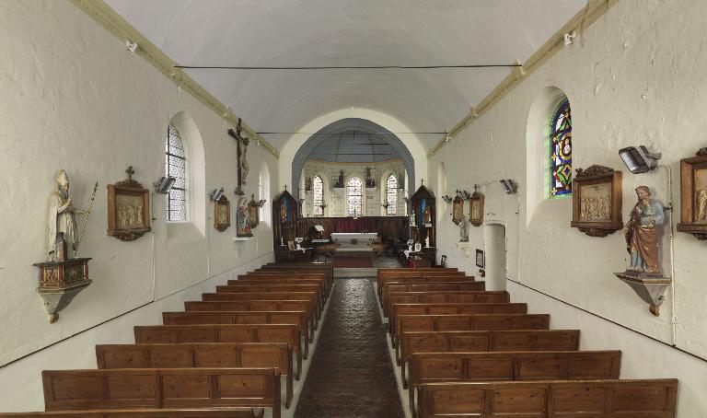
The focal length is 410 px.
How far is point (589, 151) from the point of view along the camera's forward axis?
5.98m

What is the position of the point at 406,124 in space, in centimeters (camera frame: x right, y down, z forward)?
(237, -378, 1830)

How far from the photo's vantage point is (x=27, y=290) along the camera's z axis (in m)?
4.55

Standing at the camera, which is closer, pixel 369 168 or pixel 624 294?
pixel 624 294

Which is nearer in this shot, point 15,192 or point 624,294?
point 15,192

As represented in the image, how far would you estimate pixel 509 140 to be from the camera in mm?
8969

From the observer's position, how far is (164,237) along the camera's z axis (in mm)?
7734

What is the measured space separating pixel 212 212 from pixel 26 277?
5595mm

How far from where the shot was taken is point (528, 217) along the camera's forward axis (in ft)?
26.7

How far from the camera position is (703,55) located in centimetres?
405

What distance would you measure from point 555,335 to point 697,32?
4181 mm

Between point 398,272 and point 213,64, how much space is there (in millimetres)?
7180

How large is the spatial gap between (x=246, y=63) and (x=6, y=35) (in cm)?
583

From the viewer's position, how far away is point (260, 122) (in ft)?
45.6

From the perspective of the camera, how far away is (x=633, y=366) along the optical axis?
506 cm

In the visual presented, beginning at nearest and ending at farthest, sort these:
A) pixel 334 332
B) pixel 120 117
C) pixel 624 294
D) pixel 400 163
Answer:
pixel 624 294
pixel 120 117
pixel 334 332
pixel 400 163

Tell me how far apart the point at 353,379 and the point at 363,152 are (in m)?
23.0

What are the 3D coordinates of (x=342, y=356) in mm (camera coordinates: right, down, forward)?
(-199, 2779, 7676)

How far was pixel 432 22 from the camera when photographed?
8.77 m

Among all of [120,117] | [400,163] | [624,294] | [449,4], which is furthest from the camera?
[400,163]

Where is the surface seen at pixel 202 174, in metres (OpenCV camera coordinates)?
(-3.54, -0.81, 9.61)

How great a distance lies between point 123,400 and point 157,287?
2983 mm

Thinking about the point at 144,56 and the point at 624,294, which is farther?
the point at 144,56
